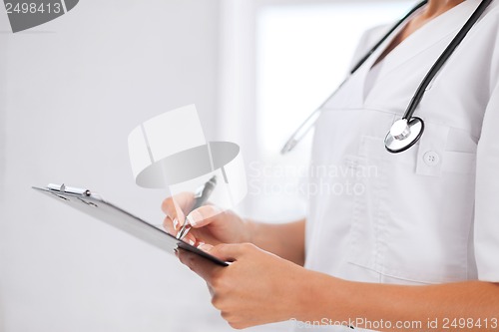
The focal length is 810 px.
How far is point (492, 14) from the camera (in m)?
0.95
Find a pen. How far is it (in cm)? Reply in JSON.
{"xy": [198, 203], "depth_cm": 109.8}
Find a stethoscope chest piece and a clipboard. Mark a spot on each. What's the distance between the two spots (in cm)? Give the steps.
Stethoscope chest piece: pixel (403, 135), depth ≈ 92.7 cm
Clipboard: pixel (120, 218), depth ≈ 84.7 cm
Offset in the image plane ≈ 32.5 cm
Depth offset = 92.7 - 84.7 = 8.0 cm
Straight-line distance = sqrt(offset in the image plane^2 + depth offset^2) = sqrt(32.5^2 + 8.0^2) = 33.5 cm
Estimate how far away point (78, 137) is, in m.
1.15
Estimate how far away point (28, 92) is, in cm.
111.1
